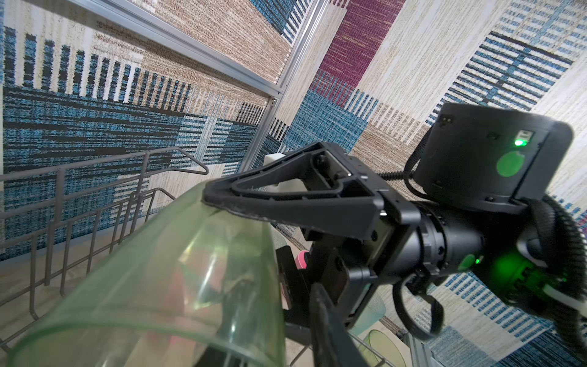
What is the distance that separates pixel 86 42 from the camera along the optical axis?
10.84 inches

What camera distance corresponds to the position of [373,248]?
0.374 feet

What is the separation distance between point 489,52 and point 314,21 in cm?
44.1

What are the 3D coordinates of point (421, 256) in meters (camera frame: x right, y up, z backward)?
(0.089, -0.047, -0.131)

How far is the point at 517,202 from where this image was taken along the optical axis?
13.4cm

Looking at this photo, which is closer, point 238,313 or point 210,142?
point 238,313

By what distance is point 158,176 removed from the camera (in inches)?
19.58

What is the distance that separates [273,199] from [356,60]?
2.073 ft

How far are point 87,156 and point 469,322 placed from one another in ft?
3.137

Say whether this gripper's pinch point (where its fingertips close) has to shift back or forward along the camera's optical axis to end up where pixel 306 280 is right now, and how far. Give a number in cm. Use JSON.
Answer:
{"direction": "forward", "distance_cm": 6.0}

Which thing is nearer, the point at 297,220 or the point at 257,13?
the point at 297,220

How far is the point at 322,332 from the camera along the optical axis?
7.4 centimetres

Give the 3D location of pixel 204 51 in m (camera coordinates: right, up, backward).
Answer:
(-0.142, 0.218, -0.380)

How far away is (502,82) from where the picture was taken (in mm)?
469

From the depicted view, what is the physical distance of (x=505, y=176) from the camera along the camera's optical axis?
0.405 ft

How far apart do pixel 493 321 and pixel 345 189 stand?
2.463 ft

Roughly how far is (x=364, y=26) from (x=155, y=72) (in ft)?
1.802

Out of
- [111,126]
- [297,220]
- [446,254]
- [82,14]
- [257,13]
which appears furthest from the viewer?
[257,13]

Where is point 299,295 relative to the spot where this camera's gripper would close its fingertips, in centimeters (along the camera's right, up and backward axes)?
(1.3, -2.6, -4.9)

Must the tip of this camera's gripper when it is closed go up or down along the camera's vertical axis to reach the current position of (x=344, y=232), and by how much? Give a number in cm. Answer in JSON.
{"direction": "up", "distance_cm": 2.6}

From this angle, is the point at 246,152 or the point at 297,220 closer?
the point at 297,220

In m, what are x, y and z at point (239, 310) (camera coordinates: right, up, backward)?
(-0.015, -0.044, -0.072)

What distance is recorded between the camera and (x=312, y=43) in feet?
2.104

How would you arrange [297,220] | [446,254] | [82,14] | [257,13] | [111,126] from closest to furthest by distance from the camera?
[297,220]
[446,254]
[82,14]
[111,126]
[257,13]

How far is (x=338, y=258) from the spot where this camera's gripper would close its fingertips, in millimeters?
44

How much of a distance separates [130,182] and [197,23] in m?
0.331

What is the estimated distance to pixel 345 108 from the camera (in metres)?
0.624
